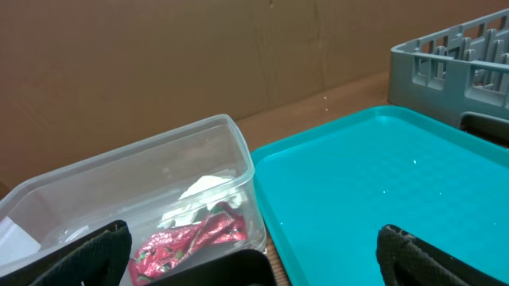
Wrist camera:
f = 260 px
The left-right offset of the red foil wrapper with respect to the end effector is 9cm to the left.
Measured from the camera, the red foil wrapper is 29cm away.
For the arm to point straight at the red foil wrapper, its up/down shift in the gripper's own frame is 16cm down.
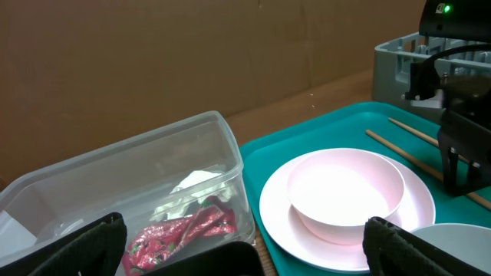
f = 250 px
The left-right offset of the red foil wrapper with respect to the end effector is 10cm to the left.
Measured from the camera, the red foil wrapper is 29cm away.
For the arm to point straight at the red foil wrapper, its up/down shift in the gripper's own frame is 16cm down.
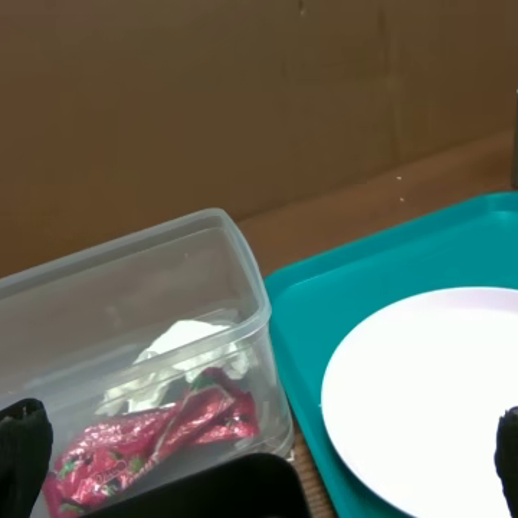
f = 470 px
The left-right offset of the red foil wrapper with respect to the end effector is 10cm to the left.
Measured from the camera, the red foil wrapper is 29cm away.
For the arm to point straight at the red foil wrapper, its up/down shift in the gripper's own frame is 16cm down.
